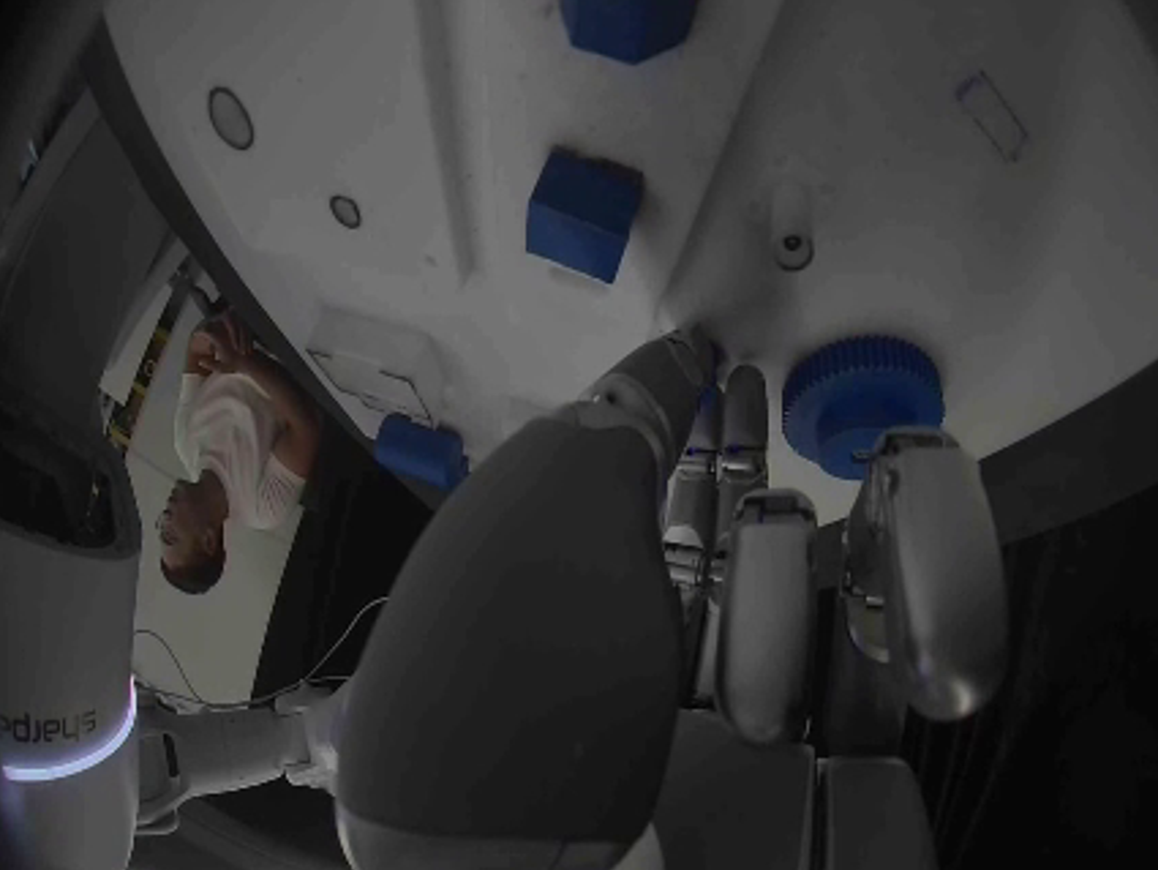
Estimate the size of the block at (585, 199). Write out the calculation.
Real size ≈ 2.2 cm
Endpoints: (564, 266), (597, 162)
Size in the image = √((597 − 564)² + (266 − 162)²) = 109 px
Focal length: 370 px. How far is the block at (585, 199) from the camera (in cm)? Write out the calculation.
Distance from the camera = focal length × real size ÷ size in the image = 370 × 2.2 ÷ 109 = 7.5 cm
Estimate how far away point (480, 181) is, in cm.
8.7
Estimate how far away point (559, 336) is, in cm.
12.7
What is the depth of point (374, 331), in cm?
15.1
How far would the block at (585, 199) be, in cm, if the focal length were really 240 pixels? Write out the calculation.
Distance from the camera = focal length × real size ÷ size in the image = 240 × 2.2 ÷ 109 = 4.8 cm
